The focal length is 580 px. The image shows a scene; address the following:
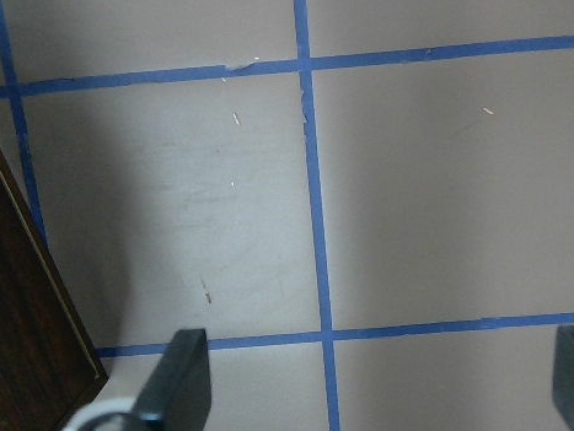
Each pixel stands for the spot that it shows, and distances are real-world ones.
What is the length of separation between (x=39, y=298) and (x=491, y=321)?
376 mm

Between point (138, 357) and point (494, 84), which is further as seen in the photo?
point (138, 357)

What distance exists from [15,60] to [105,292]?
8.03 inches

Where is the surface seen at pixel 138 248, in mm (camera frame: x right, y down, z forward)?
(-126, 28, 506)

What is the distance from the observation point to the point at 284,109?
0.466 meters

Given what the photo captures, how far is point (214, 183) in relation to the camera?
1.595 ft

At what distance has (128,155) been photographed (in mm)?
487

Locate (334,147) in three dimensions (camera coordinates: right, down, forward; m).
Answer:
(0.039, -0.055, 0.469)

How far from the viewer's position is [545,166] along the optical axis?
45.6 centimetres

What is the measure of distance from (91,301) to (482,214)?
0.345 meters

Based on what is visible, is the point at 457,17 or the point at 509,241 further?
the point at 509,241

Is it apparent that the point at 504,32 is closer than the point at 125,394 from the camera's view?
Yes

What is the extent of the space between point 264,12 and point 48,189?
9.15 inches

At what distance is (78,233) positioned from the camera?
0.507m

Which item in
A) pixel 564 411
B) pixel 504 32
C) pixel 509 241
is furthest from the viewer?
pixel 509 241

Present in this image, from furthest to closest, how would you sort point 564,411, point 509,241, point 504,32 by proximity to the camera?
point 509,241, point 504,32, point 564,411

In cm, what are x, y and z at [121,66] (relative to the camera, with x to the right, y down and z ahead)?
(-13.2, -11.9, 47.0)

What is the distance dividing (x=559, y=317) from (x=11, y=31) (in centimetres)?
51.2

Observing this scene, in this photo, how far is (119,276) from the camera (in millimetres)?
513

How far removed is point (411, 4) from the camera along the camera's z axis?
436 mm

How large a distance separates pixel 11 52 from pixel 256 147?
20.7cm

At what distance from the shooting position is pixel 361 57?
449mm

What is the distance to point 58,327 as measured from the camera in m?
0.492
